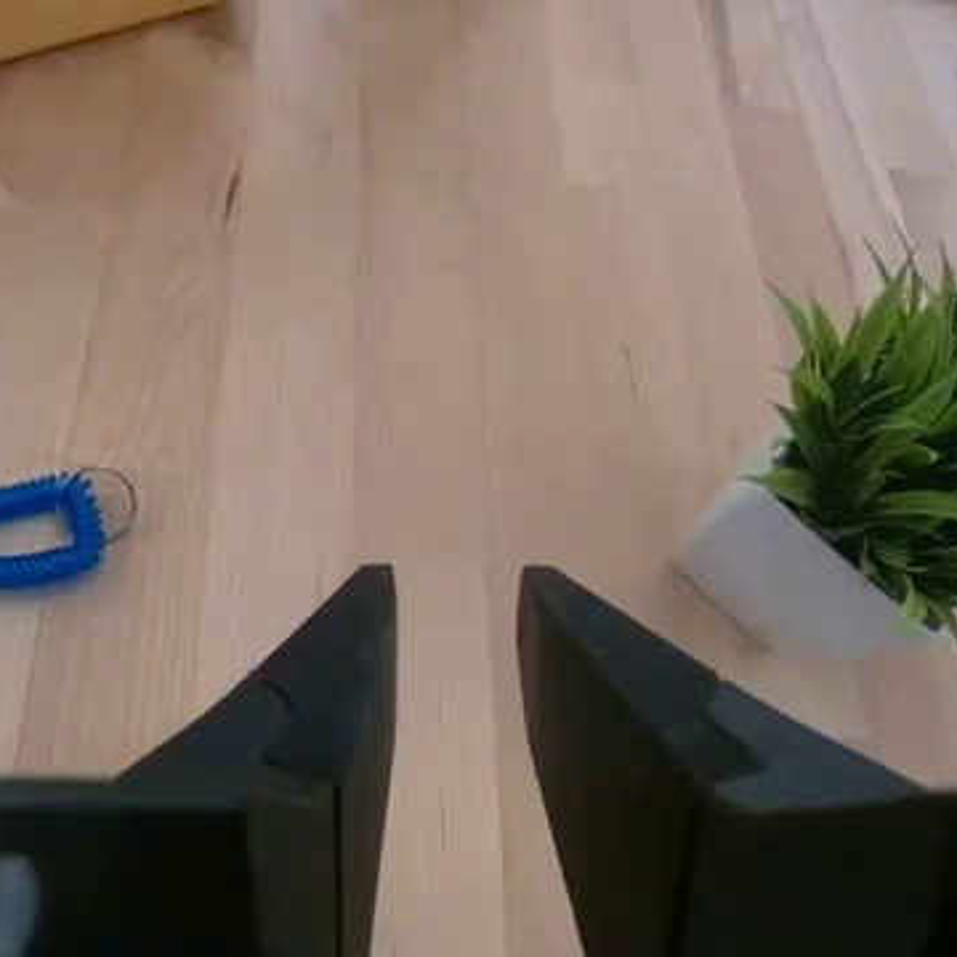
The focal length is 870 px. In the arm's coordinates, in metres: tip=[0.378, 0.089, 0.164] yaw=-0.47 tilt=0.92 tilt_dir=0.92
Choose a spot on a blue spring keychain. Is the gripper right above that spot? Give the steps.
Blue spring keychain: pixel (59, 493)
Spot straight below the gripper: (282, 828)
Error right in the picture ≈ -0.075 m
Error up in the picture ≈ 0.090 m
Picture right, in the arm's axes = (cos(yaw), sin(yaw)) = (cos(-0.47), sin(-0.47)) = (0.892, -0.453)
Picture up, in the arm's axes = (-sin(yaw), cos(yaw)) = (0.453, 0.892)
Move = error right × picture right + error up × picture up = -0.075 × (0.892, -0.453) + 0.090 × (0.453, 0.892) = (-0.026, 0.114) m
New position = tip + move = (0.378, 0.089) + (-0.026, 0.114) = (0.352, 0.203) m
Distance to move = √((-0.026)² + 0.114²) = 0.117 m
Lined up (within 0.02 m)? 0.117 ≥ 0.02, so no
